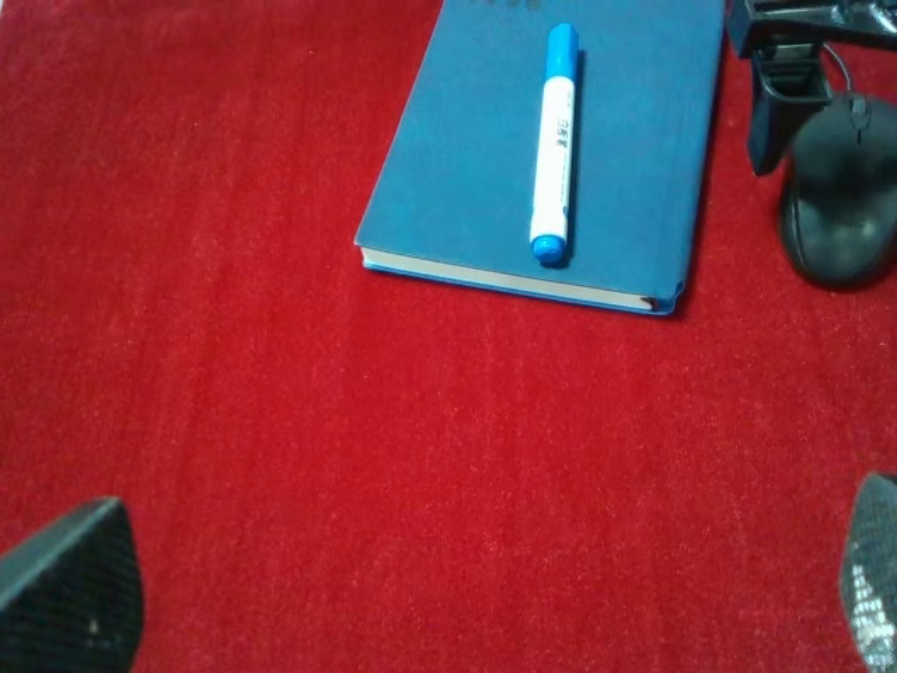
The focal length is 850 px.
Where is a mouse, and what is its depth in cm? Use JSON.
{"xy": [838, 195], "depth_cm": 38.4}
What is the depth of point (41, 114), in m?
0.500
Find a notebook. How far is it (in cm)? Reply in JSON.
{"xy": [450, 206], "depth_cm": 41.6}
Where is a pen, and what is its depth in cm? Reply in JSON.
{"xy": [558, 94], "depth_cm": 42.9}
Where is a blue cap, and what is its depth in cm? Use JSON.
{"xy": [562, 38], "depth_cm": 44.5}
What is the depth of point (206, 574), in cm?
35.1
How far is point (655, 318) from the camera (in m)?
0.393
